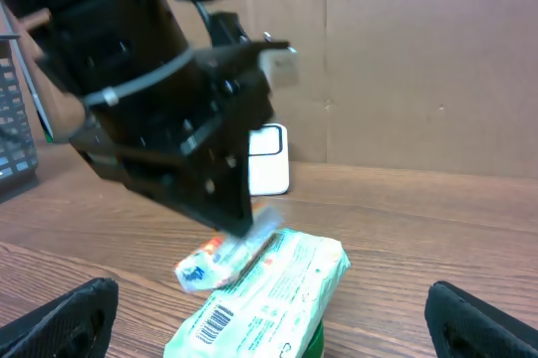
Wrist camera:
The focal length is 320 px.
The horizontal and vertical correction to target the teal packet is 0.4 inches to the left and 3.2 inches down.
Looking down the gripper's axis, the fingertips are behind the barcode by 2.6 inches.
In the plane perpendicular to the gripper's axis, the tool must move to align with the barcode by 1.2 inches to the left and 3.2 inches down.
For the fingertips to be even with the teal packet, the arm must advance 2.5 inches.
